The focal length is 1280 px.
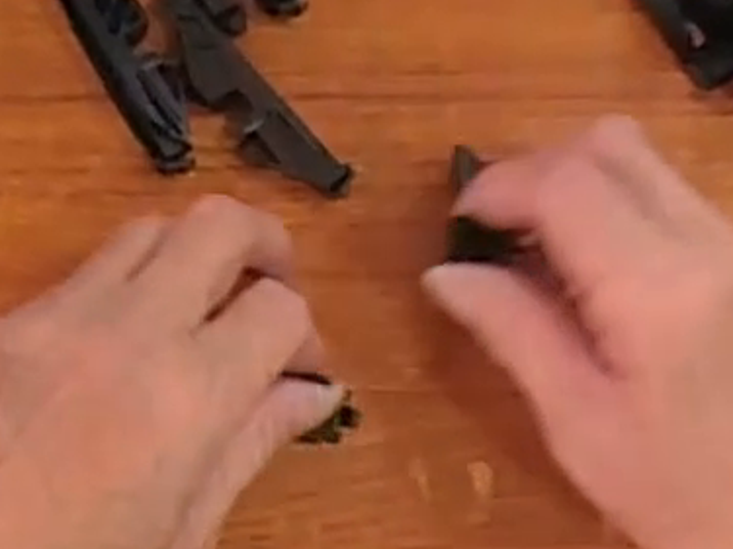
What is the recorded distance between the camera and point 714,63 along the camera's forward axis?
402mm

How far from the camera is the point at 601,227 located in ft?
0.988

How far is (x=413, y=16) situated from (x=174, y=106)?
8.4cm

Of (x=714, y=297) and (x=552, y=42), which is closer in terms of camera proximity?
(x=714, y=297)

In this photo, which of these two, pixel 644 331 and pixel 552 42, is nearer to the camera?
pixel 644 331

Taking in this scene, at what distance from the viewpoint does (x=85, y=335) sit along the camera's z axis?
30.6 cm

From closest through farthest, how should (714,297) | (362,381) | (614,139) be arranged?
1. (714,297)
2. (614,139)
3. (362,381)

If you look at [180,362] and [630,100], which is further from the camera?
[630,100]

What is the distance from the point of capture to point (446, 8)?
407mm

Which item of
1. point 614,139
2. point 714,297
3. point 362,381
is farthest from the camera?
point 362,381

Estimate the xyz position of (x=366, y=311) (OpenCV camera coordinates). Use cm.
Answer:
(0.0, 1.1, 38.0)

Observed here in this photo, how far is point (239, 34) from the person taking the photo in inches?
15.41

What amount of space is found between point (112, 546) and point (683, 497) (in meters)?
0.130

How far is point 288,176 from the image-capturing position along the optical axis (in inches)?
15.17

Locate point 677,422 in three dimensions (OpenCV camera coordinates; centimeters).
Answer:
(7.0, 3.3, 29.5)

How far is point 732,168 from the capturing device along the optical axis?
15.60 inches

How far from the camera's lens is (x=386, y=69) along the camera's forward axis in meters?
0.398

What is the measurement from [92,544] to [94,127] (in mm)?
146

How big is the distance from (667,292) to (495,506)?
0.342ft

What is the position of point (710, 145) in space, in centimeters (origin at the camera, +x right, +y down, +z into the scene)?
(10.6, -4.0, 39.8)

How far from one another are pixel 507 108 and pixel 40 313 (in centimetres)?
16.2

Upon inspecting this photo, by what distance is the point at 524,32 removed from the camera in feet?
1.330

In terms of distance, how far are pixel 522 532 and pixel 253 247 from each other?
4.55 inches
